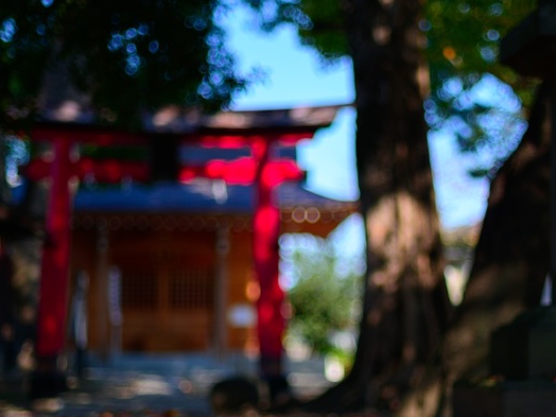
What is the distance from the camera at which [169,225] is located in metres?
22.4

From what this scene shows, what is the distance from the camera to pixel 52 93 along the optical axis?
692 inches

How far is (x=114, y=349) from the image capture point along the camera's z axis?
2179 cm

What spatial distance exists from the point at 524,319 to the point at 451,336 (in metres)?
1.74

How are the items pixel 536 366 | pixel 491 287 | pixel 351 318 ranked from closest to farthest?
pixel 536 366, pixel 491 287, pixel 351 318

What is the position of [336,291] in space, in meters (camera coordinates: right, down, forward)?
(1.79, 2.52, 29.76)

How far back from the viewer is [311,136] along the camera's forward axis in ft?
45.8

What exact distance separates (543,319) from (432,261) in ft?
10.8

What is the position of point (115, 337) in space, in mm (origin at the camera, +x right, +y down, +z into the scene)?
(-3715, 2965, 22616)

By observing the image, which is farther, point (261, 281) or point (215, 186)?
point (215, 186)

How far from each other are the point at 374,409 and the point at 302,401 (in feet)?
5.05

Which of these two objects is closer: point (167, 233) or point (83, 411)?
point (83, 411)

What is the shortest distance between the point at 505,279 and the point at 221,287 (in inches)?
645

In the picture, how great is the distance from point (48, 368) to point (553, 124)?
8167 millimetres

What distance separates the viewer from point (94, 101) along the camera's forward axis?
11.5 meters

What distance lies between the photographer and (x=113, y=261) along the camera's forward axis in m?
25.5

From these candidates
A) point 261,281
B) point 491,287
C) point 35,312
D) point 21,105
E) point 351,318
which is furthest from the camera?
point 351,318

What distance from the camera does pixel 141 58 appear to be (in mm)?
10078

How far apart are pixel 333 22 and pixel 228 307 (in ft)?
48.9

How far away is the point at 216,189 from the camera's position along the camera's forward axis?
24.6 m

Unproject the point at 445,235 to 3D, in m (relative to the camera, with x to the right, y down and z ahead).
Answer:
(5.02, 0.79, 29.26)

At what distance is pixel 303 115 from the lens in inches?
547
